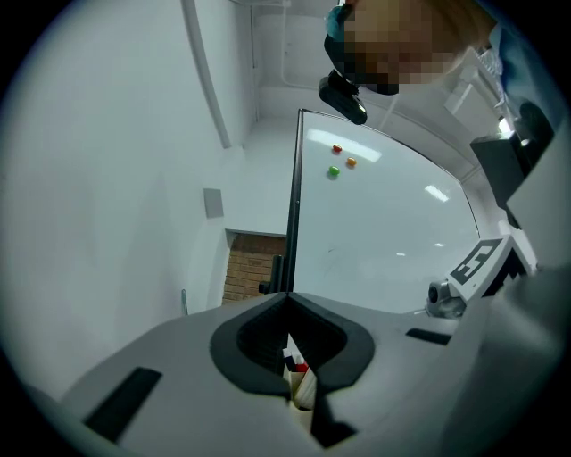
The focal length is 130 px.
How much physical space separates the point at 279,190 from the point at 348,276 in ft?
3.131

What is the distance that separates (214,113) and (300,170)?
38.71 inches

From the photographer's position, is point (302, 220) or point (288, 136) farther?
point (288, 136)

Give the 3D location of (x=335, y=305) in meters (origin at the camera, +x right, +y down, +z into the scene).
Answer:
(0.032, 0.049, 0.076)

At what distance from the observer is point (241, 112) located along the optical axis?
1.020 m

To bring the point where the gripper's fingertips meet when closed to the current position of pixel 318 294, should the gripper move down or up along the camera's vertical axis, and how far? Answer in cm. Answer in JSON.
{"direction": "down", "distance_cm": 5.8}

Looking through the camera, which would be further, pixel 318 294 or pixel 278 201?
pixel 278 201

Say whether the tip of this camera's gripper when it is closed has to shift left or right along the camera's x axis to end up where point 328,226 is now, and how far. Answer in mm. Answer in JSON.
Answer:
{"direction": "right", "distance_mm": 77}

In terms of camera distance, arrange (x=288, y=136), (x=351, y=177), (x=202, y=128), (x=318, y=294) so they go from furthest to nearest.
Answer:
(x=288, y=136)
(x=202, y=128)
(x=351, y=177)
(x=318, y=294)

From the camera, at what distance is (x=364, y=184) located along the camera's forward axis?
0.309m

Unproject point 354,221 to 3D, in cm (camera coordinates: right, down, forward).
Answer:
(14.6, -1.6, 26.7)

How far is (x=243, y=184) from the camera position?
1074 millimetres

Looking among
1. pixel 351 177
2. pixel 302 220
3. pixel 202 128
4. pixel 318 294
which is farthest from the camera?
pixel 202 128

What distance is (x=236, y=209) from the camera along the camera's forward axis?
990mm

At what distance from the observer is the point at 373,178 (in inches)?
12.65

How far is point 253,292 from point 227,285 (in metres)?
0.210

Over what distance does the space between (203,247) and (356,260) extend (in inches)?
35.43

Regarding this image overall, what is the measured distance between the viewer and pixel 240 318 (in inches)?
2.47

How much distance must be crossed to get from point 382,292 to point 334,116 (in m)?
0.611

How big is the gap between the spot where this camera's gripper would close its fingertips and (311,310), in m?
0.037

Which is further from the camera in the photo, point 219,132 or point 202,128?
point 219,132

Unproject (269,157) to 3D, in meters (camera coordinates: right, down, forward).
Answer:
(-0.153, -0.695, 1.209)

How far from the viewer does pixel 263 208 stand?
1009 millimetres

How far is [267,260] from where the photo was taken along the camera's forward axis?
3.300 feet

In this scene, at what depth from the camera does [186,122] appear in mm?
521

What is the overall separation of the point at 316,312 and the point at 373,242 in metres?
0.251

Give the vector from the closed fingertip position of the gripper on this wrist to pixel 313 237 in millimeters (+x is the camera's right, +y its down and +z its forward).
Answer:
(44, -37, 136)
